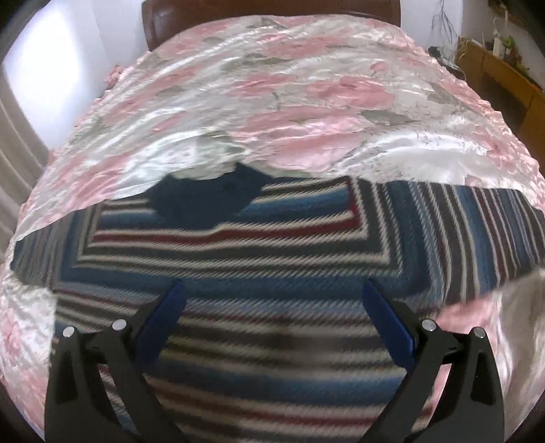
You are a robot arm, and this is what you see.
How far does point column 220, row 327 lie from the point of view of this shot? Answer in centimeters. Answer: It's about 18.9 centimeters away.
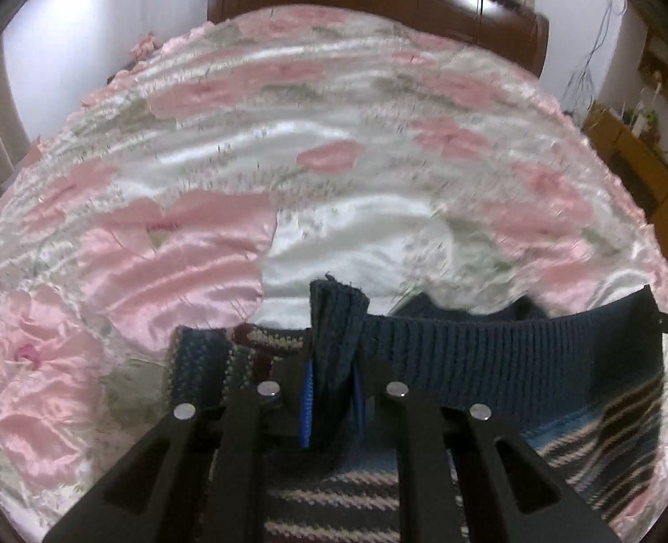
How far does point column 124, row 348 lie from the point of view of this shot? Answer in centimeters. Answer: It's about 15.3 centimeters away.
